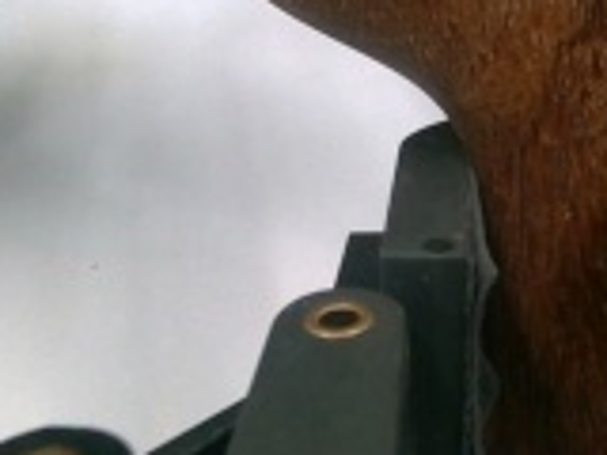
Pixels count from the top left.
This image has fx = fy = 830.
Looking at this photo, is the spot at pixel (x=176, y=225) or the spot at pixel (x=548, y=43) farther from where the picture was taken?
spot at pixel (x=176, y=225)
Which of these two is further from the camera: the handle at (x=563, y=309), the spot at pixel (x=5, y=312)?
spot at pixel (x=5, y=312)
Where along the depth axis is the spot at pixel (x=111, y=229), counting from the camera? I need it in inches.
12.1
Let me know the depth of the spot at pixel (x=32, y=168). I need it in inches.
13.4
